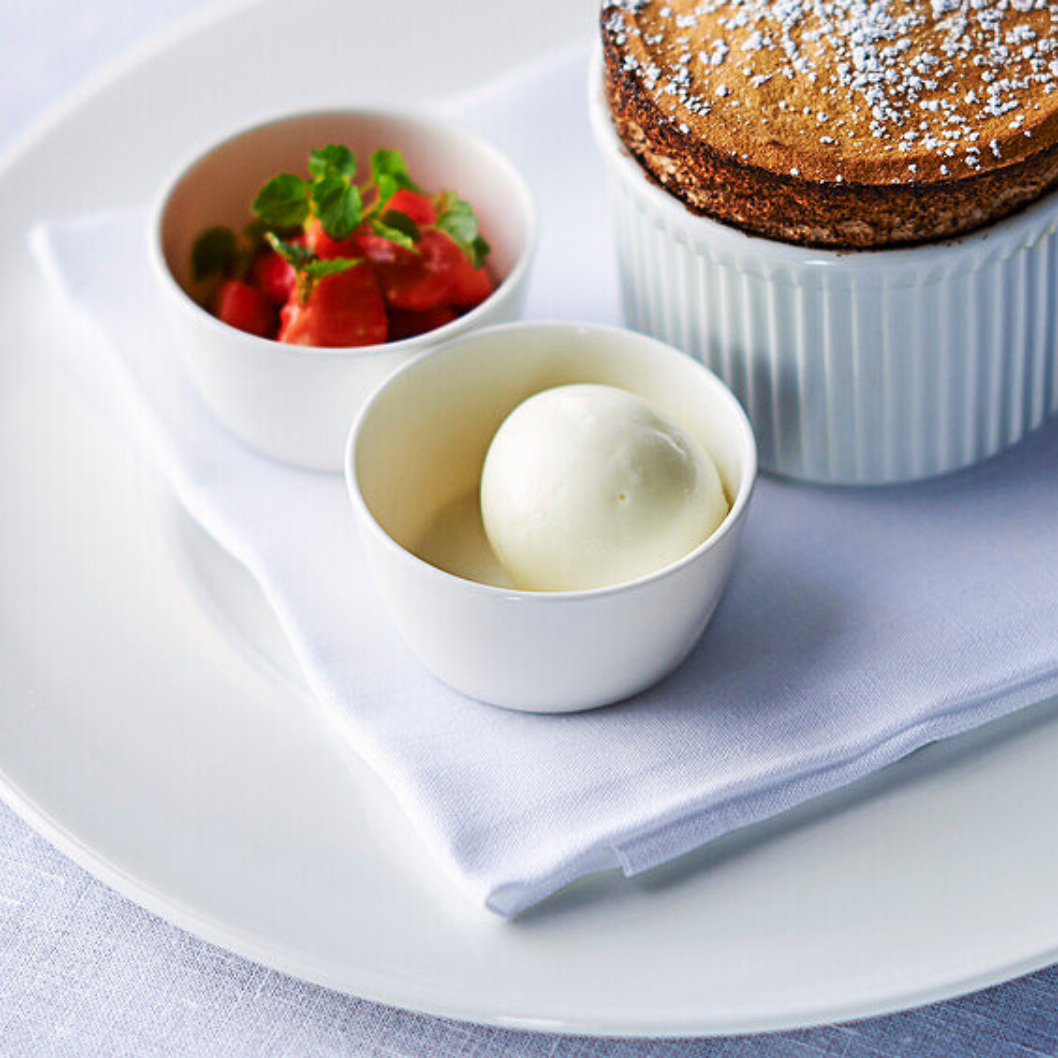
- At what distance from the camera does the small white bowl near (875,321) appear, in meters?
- Approximately 0.576 m
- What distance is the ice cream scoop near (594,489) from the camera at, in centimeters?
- Approximately 55.0 cm
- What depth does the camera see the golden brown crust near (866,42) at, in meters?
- Approximately 0.575 m
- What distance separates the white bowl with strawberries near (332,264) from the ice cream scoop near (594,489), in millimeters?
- Approximately 73 mm
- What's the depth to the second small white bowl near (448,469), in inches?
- Approximately 23.0 in
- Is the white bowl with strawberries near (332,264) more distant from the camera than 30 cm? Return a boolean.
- True
